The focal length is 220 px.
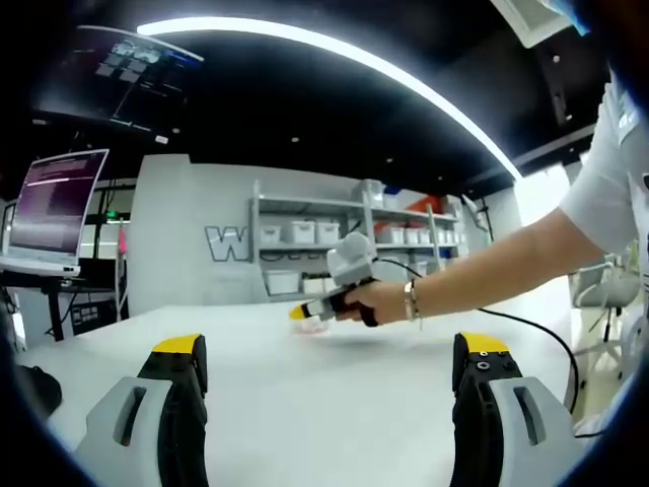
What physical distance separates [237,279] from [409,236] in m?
2.87

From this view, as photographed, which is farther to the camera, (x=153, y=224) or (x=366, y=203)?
(x=366, y=203)

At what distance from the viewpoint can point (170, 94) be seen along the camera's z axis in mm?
1473

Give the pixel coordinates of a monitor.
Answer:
[56, 208]

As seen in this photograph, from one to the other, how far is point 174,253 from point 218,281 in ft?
5.13

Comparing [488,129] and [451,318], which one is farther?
[488,129]

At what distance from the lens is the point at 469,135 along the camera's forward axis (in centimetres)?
269.1

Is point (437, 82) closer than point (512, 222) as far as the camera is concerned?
Yes

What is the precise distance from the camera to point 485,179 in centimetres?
393.4

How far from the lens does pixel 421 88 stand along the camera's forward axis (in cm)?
127.7

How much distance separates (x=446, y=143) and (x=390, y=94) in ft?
5.00

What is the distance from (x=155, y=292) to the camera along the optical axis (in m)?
2.03

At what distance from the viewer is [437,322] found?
38.5 cm

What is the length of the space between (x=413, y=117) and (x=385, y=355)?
311.4 cm

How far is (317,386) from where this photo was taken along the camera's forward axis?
0.636ft

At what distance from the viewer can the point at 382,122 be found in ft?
8.41

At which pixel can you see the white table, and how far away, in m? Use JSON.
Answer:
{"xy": [304, 406], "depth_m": 0.152}

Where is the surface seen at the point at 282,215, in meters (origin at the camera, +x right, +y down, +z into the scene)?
(-0.655, -0.413, 3.068)

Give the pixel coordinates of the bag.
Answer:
(322, 324)

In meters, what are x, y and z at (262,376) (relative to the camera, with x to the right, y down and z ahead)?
(-0.079, 0.161, 0.217)

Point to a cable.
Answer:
[550, 332]
